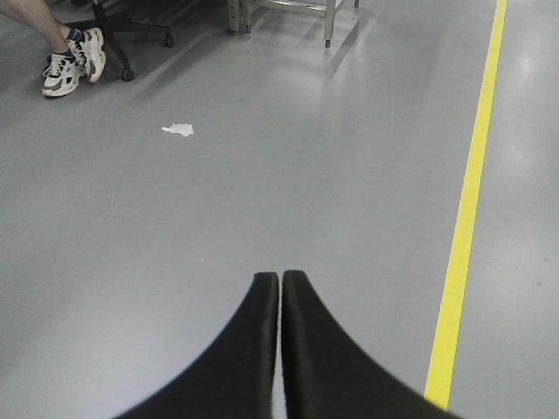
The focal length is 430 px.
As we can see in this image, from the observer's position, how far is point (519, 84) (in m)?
2.106

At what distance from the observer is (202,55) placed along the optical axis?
2.333 metres

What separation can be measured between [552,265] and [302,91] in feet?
4.075

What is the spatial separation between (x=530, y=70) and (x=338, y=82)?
100.1 centimetres

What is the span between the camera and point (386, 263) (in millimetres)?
1316

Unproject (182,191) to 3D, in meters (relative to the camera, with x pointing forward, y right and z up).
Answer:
(1.538, -0.340, 0.014)

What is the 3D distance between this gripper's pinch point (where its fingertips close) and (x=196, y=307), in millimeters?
1129

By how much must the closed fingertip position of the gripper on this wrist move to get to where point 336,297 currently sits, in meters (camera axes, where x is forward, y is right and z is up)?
(1.099, 0.164, -0.258)

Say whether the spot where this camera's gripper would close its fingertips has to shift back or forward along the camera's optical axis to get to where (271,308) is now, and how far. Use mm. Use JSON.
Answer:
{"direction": "back", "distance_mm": 27}

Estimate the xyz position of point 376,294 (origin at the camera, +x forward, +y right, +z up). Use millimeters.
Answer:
(1235, 278, -284)

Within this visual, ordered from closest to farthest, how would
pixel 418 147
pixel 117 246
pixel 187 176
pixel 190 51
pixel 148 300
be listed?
pixel 148 300 → pixel 117 246 → pixel 187 176 → pixel 418 147 → pixel 190 51

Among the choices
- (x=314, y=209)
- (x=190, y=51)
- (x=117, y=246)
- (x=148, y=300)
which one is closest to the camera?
(x=148, y=300)

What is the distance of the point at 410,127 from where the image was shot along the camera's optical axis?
1826 mm

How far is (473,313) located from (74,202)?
1.317 metres

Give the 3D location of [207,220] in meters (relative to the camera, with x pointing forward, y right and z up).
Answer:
(1.431, -0.236, -0.083)

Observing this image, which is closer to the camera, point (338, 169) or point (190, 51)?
point (338, 169)

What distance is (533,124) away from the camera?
1870 millimetres

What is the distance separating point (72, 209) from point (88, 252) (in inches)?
8.81

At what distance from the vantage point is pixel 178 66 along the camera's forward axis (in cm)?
225.3

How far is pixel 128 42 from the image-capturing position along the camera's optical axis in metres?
2.725

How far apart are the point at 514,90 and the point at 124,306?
1.944 meters

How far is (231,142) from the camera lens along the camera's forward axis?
175.6 centimetres

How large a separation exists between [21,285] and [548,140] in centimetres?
197.7

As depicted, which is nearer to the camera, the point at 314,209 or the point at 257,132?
the point at 314,209

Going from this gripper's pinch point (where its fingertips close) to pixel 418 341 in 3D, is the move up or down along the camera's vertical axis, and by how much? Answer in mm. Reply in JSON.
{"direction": "down", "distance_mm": 287}

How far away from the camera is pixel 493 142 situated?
176.5 cm
